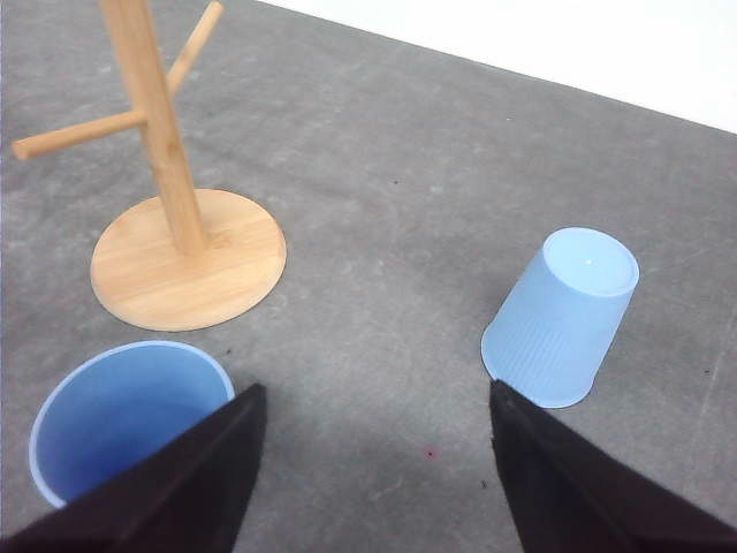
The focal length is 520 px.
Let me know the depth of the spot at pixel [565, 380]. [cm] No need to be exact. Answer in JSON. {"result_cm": 35}
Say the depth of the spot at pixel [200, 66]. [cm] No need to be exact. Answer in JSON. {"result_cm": 64}
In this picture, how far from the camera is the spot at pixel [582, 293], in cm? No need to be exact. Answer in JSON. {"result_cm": 30}
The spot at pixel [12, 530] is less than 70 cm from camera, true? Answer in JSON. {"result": true}
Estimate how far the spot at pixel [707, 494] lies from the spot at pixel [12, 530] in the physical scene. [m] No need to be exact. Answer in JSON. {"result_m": 0.42}
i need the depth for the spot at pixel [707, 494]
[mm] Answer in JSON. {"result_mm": 333}
